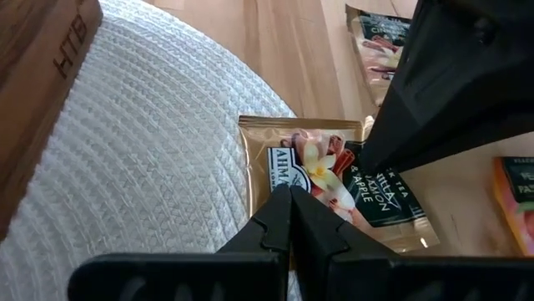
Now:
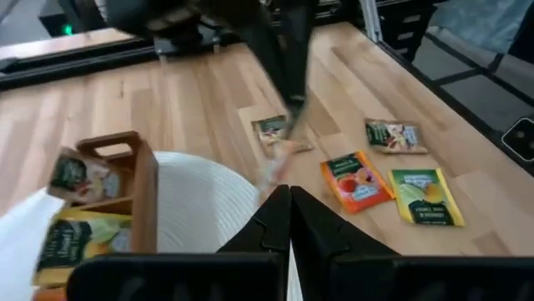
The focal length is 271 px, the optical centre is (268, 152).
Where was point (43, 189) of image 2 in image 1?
out of view
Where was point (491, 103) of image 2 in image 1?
out of view
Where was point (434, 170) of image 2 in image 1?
out of view
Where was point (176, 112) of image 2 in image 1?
out of view
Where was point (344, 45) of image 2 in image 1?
out of view
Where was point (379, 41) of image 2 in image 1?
out of view
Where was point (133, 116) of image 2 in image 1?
out of view
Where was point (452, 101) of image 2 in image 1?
out of view
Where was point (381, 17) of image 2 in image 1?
out of view
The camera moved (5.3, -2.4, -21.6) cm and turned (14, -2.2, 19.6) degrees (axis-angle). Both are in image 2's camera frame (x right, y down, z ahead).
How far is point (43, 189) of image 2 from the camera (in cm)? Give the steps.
Match in image 1: out of view, so can't triangulate
Depth by eye ≈ 34.4 cm
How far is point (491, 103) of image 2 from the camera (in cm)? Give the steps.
Match in image 1: out of view, so can't triangulate
Depth by eye ≈ 166.4 cm
